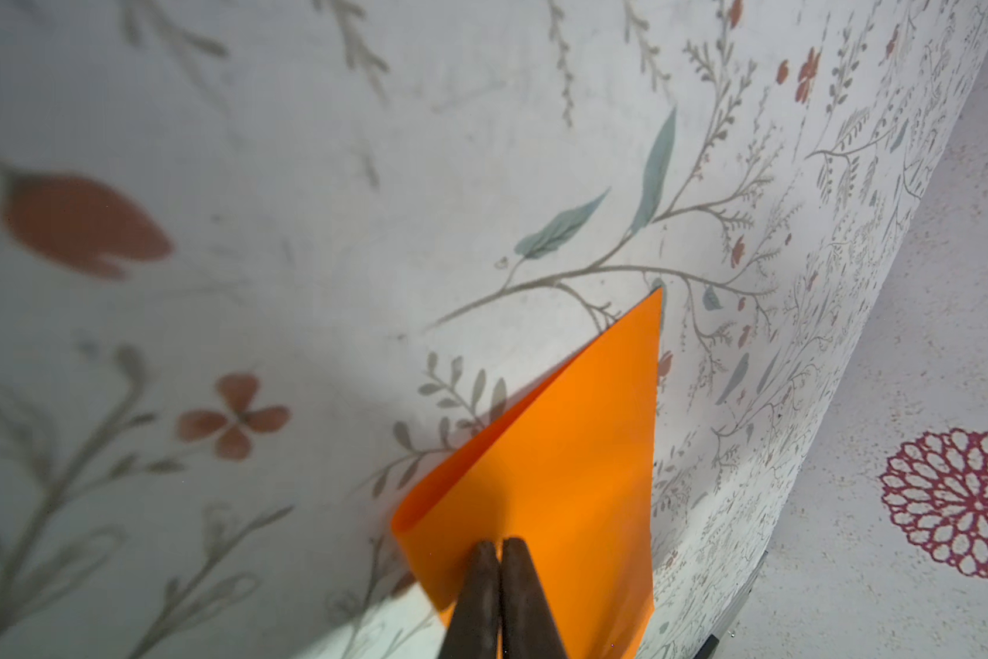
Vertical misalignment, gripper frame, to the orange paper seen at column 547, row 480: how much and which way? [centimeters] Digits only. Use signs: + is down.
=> -0.4
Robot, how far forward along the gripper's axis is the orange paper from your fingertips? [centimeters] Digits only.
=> 2.1
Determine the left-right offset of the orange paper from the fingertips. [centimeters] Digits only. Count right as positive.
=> +1.3
